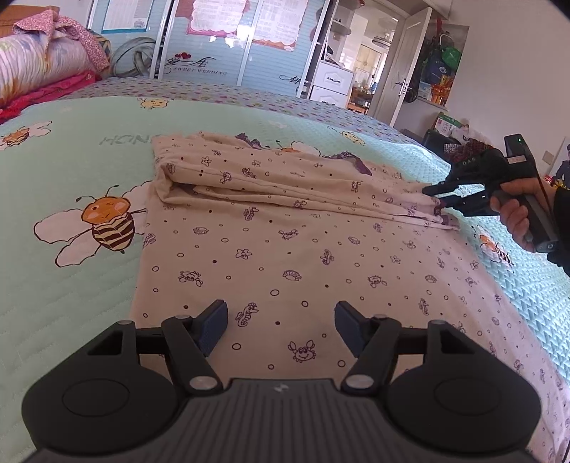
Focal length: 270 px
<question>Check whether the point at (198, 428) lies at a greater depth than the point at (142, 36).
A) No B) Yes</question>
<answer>A</answer>
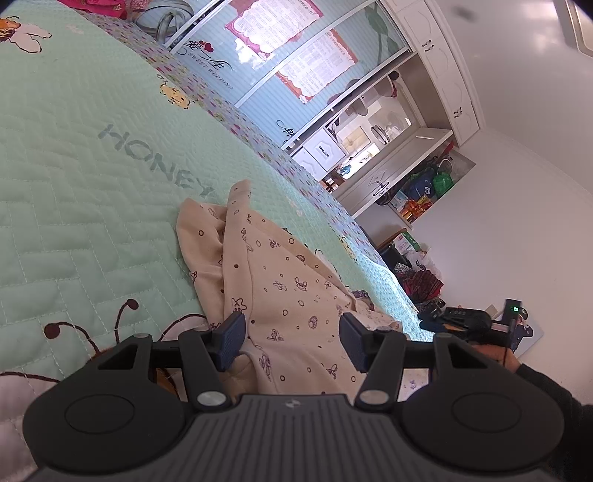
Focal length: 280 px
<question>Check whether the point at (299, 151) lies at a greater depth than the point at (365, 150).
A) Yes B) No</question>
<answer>B</answer>
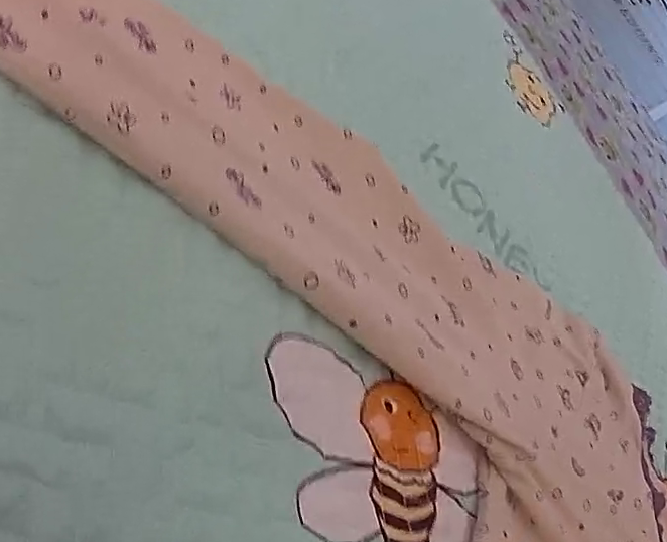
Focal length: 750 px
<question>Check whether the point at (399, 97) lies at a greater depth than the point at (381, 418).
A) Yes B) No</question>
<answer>A</answer>
